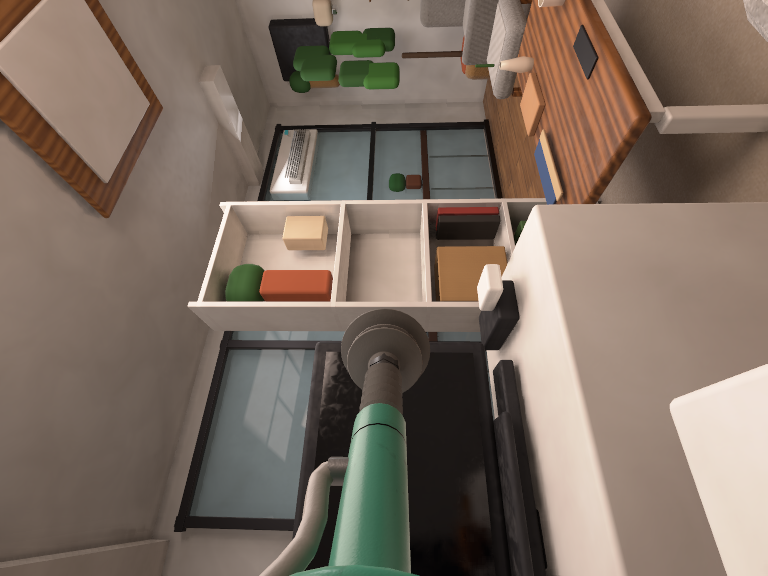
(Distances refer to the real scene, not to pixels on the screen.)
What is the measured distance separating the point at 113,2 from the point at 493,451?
10.859 ft

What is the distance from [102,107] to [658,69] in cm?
283.9

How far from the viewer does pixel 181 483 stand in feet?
9.45

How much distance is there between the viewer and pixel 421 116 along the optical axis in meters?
4.95

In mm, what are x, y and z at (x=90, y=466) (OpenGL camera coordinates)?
(-1713, -1042, -2178)

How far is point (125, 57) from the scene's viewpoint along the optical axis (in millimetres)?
2350

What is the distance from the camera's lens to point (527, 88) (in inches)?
74.64

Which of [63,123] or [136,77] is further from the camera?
[136,77]

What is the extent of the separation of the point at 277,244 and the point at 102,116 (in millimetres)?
1201

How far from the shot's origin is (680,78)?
4.819 feet

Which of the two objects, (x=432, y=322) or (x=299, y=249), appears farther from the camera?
(x=299, y=249)

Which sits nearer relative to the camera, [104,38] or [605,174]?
[605,174]

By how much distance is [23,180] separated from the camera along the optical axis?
1793mm

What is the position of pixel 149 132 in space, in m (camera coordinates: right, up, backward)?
(-1.617, 1.072, -2.573)

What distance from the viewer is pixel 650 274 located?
961 mm

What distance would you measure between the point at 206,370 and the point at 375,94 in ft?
13.12

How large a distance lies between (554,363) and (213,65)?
12.892ft

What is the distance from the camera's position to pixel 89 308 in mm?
2172

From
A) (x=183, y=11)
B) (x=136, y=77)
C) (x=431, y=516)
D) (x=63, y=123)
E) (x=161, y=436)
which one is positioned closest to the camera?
(x=431, y=516)

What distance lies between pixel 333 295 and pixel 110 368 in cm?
161.7

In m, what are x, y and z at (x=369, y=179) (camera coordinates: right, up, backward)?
(-0.163, 1.220, -4.196)

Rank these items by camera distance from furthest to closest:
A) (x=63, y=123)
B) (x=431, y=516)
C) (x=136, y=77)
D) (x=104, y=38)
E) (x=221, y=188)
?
(x=221, y=188) > (x=136, y=77) > (x=104, y=38) > (x=63, y=123) > (x=431, y=516)

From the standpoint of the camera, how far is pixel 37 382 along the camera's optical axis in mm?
1861
